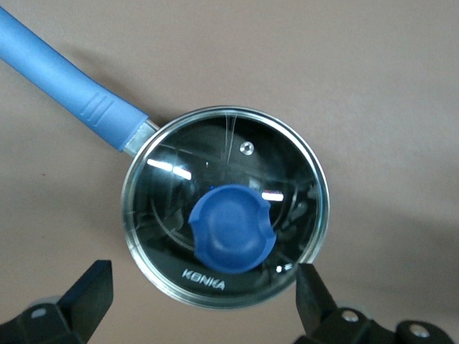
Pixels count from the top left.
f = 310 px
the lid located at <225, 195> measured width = 0.161 m
